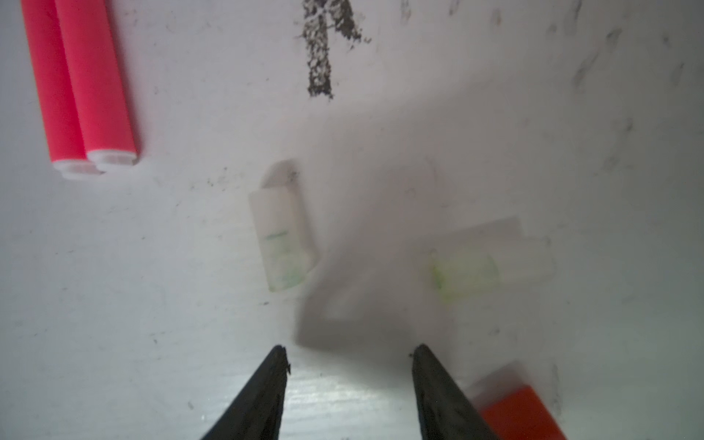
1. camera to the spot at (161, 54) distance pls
10.6 centimetres
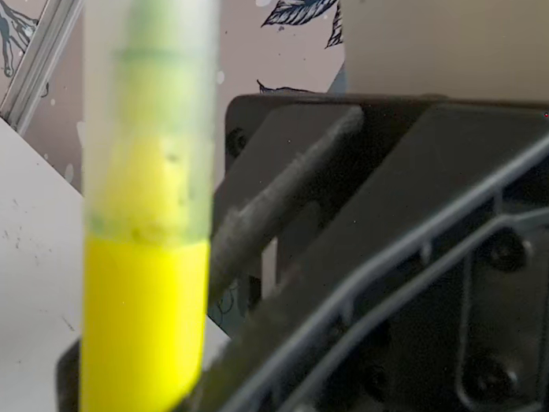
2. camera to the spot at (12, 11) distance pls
72.2 centimetres
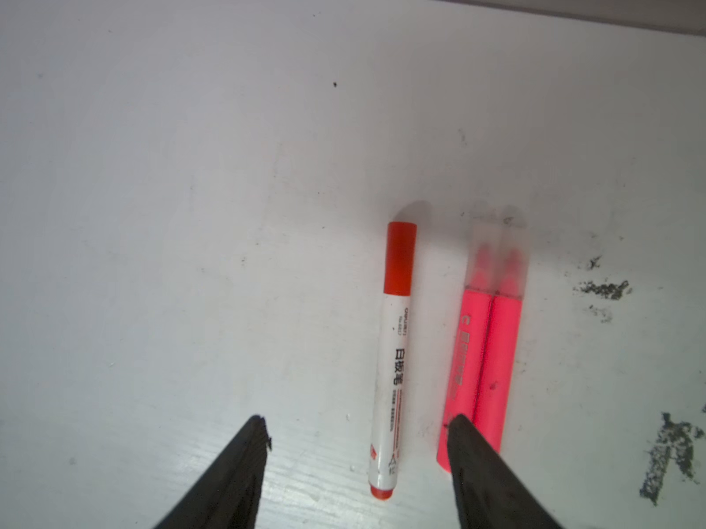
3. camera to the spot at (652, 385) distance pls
16.1 centimetres
